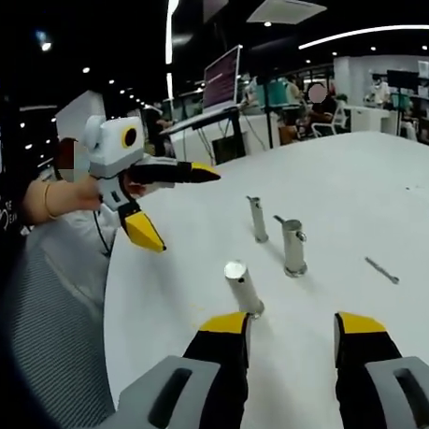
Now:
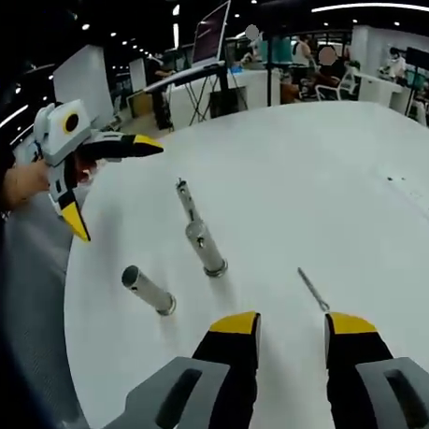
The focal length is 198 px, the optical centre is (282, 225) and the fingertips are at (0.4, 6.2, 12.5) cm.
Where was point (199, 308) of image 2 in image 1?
[290, 305]
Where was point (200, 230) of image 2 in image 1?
[299, 226]
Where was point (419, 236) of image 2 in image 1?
out of view
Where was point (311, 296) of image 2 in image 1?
[387, 280]
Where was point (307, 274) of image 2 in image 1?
[375, 261]
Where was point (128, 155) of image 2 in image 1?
[184, 181]
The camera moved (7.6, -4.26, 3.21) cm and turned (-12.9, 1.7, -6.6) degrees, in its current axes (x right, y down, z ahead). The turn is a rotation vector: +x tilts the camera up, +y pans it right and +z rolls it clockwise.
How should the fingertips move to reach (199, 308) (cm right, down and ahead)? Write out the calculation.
Same point in image 1: (290, 305)
Lens distortion: too large to triangulate
Estimated depth: about 16.6 cm
Right of the camera: about -8.0 cm
Down from the camera: about 8.0 cm
Offset = (right, down, depth) - fingertips = (-8.0, 8.0, 16.6) - (0.4, 6.2, 12.5) = (-8.4, 1.8, 4.1) cm
Between the fingers? no
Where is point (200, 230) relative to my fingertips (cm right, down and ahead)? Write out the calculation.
Same point in image 1: (299, 226)
Lens distortion: small
Without the rotation = (299, 226) rotated by (12.9, -1.7, 6.6) degrees = (296, 183)
Disparity in x = 296 - 200 = 96 px
Pixels from centre = 296 - 282 = 14 px
Depth = (focal length * move right - pixels from centre * move ahead) / disparity = (198 * 7.6 - 14 * 3.21) / 96 = (1504.8 - 44.94) / 96 = 1459.86 / 96 = 15.2 cm
Right of the camera: about -6.7 cm
Down from the camera: about 0.4 cm
Offset = (right, down, depth) - fingertips = (-6.7, 0.4, 15.2) - (0.4, 6.2, 12.5) = (-7.1, -5.8, 2.7) cm
Between the fingers? no
